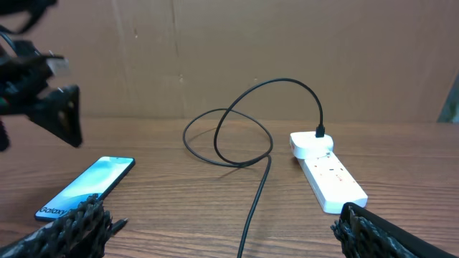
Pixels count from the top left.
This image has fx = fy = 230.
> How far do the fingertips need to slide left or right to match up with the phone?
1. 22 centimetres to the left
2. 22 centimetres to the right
1
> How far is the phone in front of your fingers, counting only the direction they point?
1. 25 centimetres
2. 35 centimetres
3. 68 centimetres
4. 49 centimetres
1
